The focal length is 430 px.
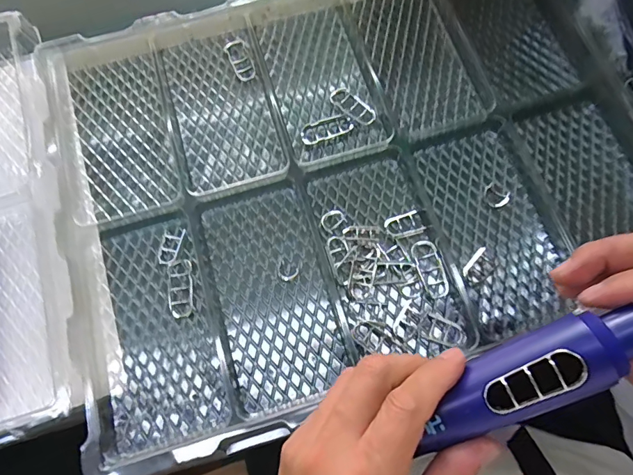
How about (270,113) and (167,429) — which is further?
(270,113)

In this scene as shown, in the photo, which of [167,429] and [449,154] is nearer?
[167,429]

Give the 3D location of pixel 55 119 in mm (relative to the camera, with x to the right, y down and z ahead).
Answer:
(-264, -119, 439)

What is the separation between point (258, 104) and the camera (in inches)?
17.90

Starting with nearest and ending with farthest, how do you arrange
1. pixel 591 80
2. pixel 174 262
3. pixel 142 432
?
pixel 142 432 < pixel 174 262 < pixel 591 80

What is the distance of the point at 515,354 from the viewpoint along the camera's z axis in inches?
8.98

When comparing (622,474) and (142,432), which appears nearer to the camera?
(142,432)

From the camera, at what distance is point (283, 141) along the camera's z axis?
439mm

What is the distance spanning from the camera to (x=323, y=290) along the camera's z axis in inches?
15.36

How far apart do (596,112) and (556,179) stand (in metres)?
0.09

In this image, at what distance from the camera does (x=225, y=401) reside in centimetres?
35.7

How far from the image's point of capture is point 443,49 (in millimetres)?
468

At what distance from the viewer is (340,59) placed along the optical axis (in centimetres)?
46.9

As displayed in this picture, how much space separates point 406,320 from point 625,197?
0.781 ft

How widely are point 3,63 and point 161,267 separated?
311 mm

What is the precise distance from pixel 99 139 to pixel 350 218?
0.27 meters

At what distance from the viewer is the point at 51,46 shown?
1.506 feet

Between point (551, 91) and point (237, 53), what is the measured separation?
0.33m

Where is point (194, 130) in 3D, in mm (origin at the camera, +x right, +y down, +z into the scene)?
(-126, -110, 447)

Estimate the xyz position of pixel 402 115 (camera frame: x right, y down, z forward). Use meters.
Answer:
(0.089, -0.125, 0.447)

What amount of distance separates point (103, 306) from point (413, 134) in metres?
0.34

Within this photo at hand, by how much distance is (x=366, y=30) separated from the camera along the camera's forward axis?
1.586ft

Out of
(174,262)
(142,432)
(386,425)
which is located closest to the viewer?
(386,425)
